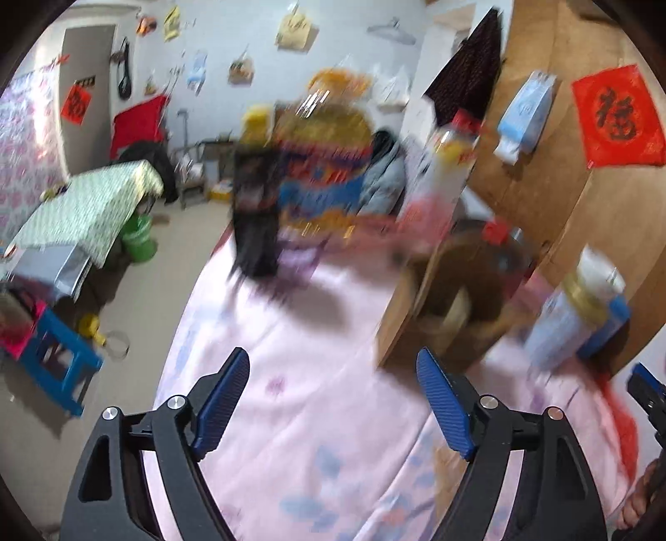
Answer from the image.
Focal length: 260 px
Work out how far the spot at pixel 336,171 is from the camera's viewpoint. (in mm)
380

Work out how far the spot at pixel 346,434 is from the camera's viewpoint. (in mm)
267

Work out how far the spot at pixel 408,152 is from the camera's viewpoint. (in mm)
1082

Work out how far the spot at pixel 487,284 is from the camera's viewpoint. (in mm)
281

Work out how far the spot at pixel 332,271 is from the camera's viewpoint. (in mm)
457

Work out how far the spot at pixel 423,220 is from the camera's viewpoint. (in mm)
488

